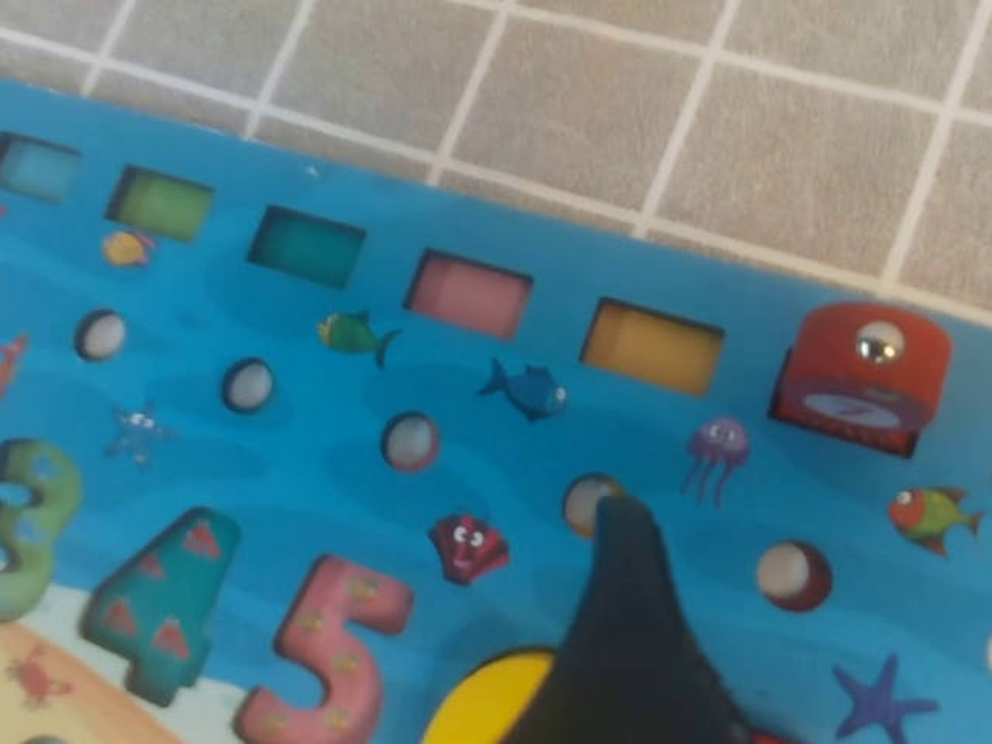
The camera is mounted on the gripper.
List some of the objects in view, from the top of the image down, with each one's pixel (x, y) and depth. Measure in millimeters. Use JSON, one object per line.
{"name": "blue wooden puzzle board", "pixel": [303, 358], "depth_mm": 198}
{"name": "red wooden block", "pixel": [871, 375], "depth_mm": 140}
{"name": "green number three", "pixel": [28, 532], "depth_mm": 205}
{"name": "pink number five", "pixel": [315, 636], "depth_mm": 185}
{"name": "yellow round piece", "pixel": [489, 701], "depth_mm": 166}

